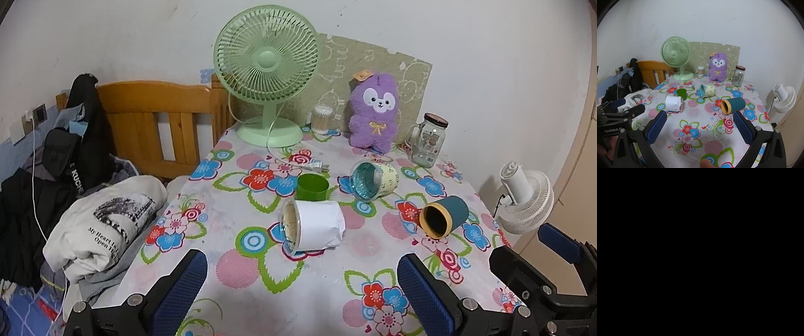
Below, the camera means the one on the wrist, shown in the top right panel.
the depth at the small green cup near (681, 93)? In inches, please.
16.1 inches.
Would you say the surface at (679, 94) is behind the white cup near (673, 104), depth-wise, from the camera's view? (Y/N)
Y.
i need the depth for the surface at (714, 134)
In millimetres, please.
245 millimetres.
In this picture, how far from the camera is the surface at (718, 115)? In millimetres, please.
321 millimetres.
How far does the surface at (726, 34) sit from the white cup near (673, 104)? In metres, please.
0.607 metres.
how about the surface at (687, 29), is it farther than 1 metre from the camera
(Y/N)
N.
